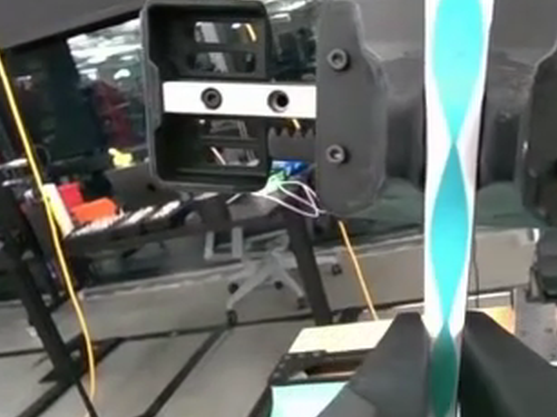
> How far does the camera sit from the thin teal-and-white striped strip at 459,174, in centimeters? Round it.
Looks like 8 centimeters.
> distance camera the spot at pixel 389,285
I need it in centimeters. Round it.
Approximately 296 centimeters.
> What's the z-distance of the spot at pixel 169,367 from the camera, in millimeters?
2813 millimeters from the camera.
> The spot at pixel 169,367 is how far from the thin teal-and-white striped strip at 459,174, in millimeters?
It comes to 2876 millimeters.
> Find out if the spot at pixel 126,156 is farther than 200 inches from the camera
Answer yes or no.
No.
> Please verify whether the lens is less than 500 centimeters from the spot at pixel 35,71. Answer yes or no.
Yes.
